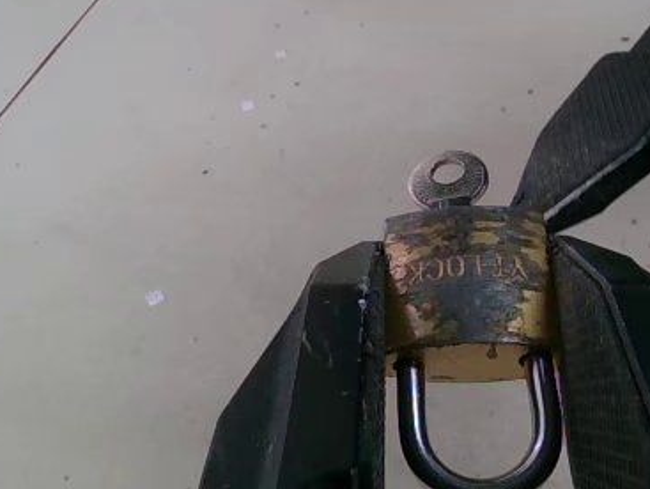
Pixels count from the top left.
> What is the depth value of the brass padlock at (466,296)? (in millimeters)
90 millimetres
> please estimate depth for the key at (448,178)
(in millimeters)
113 millimetres
> How far does the key at (448,178) sit from the brass padlock at (466,296)? (in millimeters)
29 millimetres
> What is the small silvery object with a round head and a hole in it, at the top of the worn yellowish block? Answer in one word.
Key
> Please report the distance between the lens and pixel (597,204). (in millimeters)
115 millimetres
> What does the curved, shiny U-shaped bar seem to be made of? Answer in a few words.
Shiny metal, probably steel
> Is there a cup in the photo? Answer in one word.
No
